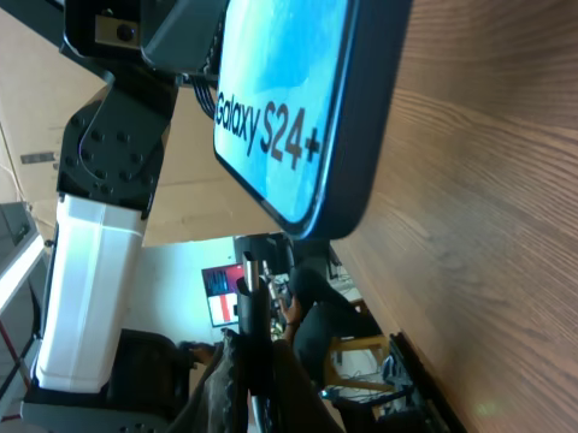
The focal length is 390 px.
In this image, which is closer: the point at x=200, y=60 or the point at x=41, y=384?
Answer:
The point at x=200, y=60
What's the z-distance of the point at x=377, y=226 from the camera?
Answer:
0.652m
What's the z-distance of the point at x=12, y=188 from the camera?
Answer:
0.858m
When you look at this picture and think about how far things are from the camera, which would you say is nearer, the point at x=139, y=211 or the point at x=481, y=81?
Answer:
The point at x=139, y=211
Depth reading at the point at x=135, y=235?
Answer:
0.247m
I want to know how far the point at x=41, y=384 is from the point at x=139, y=211.
Answer:
0.166m
